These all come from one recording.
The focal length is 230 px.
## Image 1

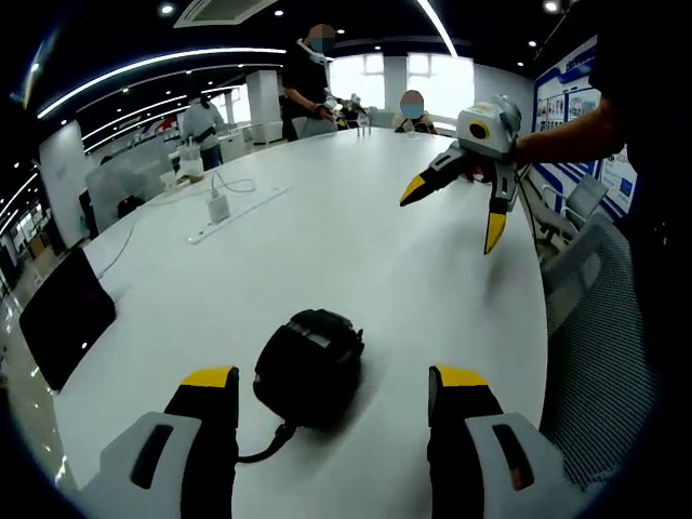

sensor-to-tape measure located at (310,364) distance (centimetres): 12.6
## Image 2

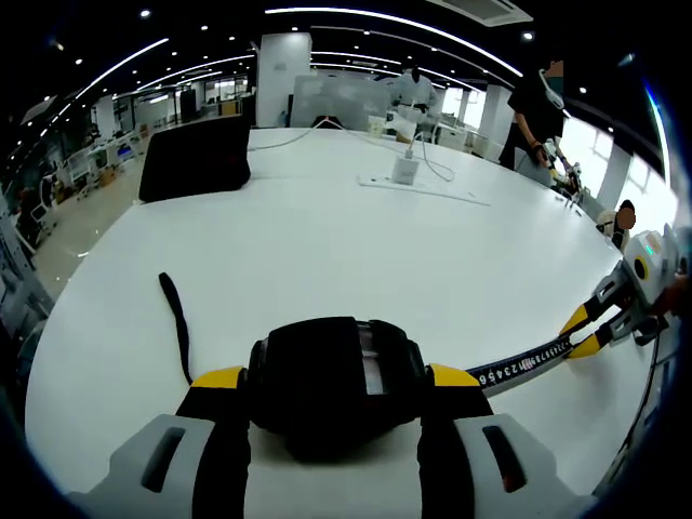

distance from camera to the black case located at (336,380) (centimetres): 7.3
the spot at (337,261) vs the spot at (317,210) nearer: spot at (337,261)
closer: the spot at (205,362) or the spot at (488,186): spot at (205,362)
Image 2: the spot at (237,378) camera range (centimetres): 8.4
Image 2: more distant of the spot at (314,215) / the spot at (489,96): spot at (489,96)
